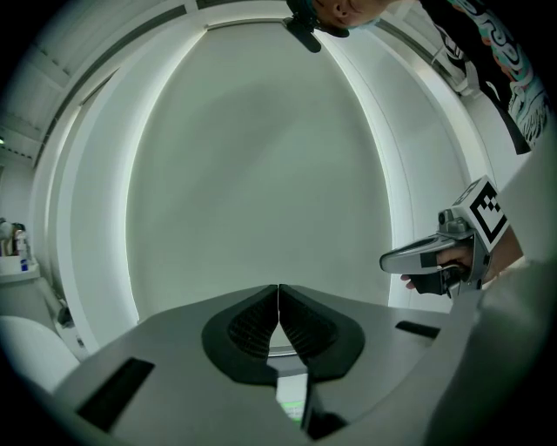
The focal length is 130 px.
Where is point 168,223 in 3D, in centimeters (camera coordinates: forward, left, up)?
(29.3, 29.5, -0.6)

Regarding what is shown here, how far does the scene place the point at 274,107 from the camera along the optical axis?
0.33 meters

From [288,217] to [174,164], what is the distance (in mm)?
364

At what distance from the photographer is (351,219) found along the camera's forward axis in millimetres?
310

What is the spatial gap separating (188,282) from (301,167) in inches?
16.41

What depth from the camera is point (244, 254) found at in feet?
0.97

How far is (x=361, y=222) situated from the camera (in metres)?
0.31

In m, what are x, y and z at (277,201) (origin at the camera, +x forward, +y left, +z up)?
(0.308, 0.002, 0.047)

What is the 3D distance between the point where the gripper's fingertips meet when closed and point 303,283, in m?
0.22

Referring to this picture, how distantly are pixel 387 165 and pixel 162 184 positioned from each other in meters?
0.67

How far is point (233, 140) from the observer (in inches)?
12.53

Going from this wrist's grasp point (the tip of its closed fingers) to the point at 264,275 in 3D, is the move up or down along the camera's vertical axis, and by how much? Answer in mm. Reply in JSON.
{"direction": "down", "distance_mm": 75}

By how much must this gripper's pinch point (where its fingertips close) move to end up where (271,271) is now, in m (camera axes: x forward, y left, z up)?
(0.187, 0.022, -0.064)

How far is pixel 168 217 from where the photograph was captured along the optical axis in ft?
0.97

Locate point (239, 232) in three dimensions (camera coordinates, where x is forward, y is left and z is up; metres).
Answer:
(0.300, 0.090, -0.025)

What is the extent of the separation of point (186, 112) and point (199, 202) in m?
0.36

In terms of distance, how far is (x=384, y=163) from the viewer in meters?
0.32

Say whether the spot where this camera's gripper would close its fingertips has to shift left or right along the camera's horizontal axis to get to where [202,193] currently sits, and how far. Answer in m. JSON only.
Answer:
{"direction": "left", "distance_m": 0.201}

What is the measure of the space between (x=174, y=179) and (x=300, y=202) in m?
0.35

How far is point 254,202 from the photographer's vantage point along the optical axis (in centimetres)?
30.7

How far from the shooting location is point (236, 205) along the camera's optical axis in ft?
1.00

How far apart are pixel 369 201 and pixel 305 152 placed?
0.723 ft
